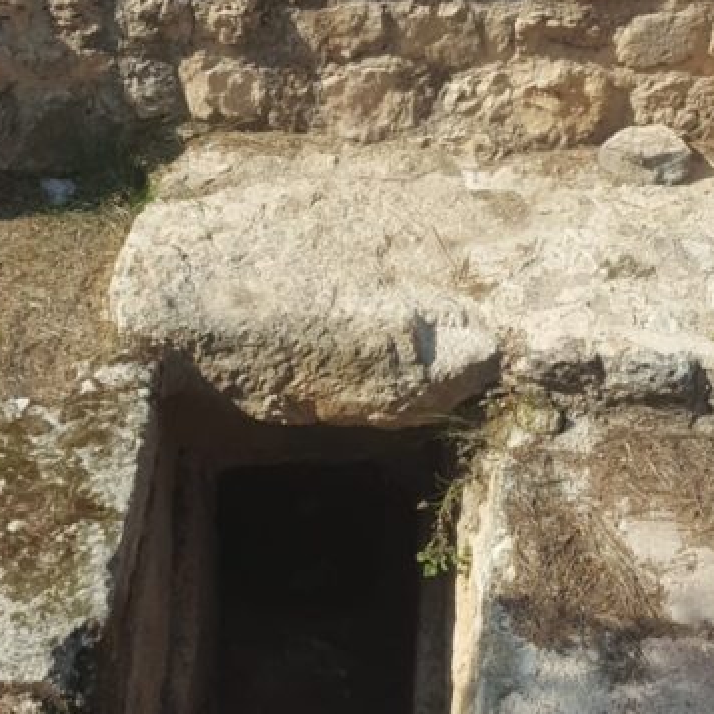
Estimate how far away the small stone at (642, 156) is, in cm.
374.8
